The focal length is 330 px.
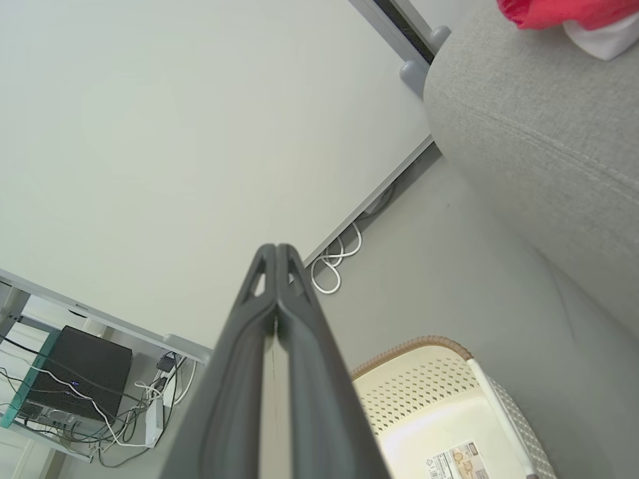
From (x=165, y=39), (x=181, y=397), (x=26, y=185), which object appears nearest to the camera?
(x=165, y=39)

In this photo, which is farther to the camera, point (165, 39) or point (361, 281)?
point (361, 281)

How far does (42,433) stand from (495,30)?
2.48m

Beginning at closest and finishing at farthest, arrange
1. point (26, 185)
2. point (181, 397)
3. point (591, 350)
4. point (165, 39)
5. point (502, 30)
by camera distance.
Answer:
point (502, 30) → point (591, 350) → point (165, 39) → point (26, 185) → point (181, 397)

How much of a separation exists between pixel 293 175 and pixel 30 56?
1.803ft

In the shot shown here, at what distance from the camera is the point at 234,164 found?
2.319 feet

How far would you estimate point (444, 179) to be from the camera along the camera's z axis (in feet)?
2.57

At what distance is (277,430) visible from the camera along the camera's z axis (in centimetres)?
74.5

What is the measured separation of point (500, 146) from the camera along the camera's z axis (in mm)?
288

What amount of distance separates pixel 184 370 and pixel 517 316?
49.83 inches

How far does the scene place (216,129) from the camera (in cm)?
65.6

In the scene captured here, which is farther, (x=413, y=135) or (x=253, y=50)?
(x=413, y=135)

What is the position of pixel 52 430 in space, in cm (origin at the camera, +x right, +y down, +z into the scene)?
(-147.9, 107.1, 158.9)

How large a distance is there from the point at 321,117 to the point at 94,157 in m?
0.49

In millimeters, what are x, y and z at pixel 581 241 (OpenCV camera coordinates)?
(184, 1, 246)

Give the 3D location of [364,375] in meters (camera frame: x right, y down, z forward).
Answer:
(0.064, 0.199, 0.485)

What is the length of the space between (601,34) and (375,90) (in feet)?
1.70

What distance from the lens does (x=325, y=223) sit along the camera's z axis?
846 millimetres

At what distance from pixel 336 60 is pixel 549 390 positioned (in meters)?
0.64

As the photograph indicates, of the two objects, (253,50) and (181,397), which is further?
(181,397)

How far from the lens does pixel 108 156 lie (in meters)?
0.63

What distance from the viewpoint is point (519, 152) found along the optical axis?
0.876 feet

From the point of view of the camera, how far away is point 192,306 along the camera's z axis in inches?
35.59
